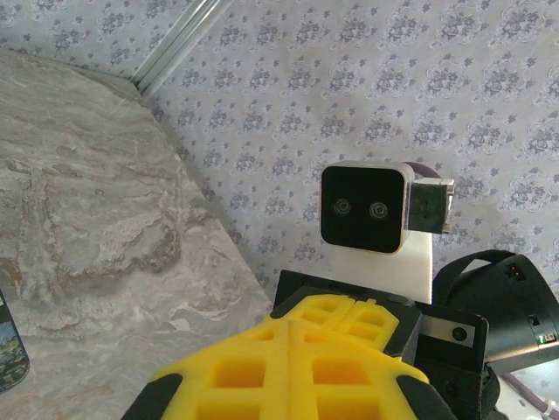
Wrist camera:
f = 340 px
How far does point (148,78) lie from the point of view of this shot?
Along the camera's viewing axis, point (148,78) is 79.4cm out.

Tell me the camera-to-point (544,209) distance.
From where the picture was taken, point (544,209) is about 54.9cm away.

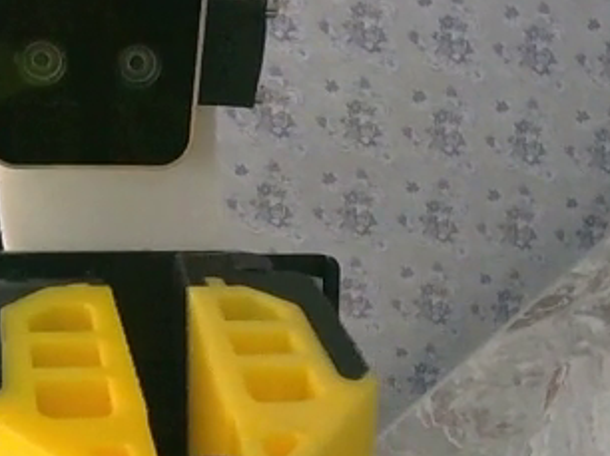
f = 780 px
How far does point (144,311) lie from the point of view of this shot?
Along the camera's viewing axis, point (144,311) is 16.2cm out.

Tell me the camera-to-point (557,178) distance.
From where the picture was taken, point (557,178) is about 83.9cm away.

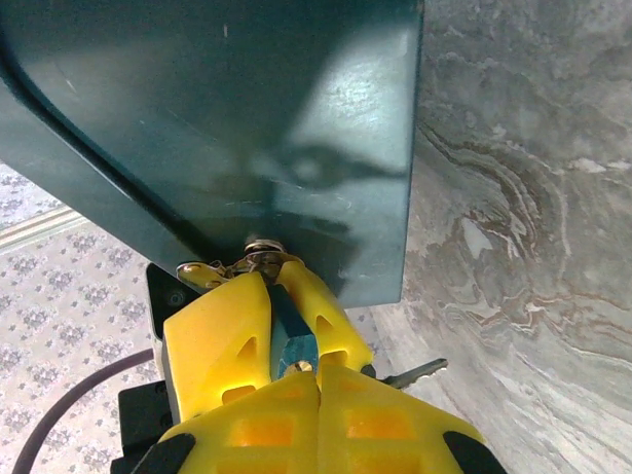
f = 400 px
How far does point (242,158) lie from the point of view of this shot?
Along the camera's viewing axis, point (242,158) is 9.5cm out.

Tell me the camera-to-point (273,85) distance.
From where the picture was taken, point (273,85) is about 7.9cm away.

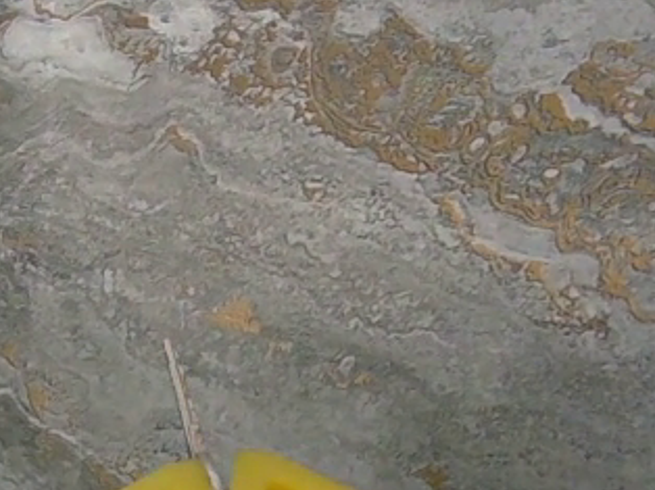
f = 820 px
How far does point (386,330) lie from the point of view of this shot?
Along the camera's viewing axis, point (386,330) is 15.3cm out.

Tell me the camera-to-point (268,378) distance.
From where the picture was taken, point (268,378) is about 15.7cm away.

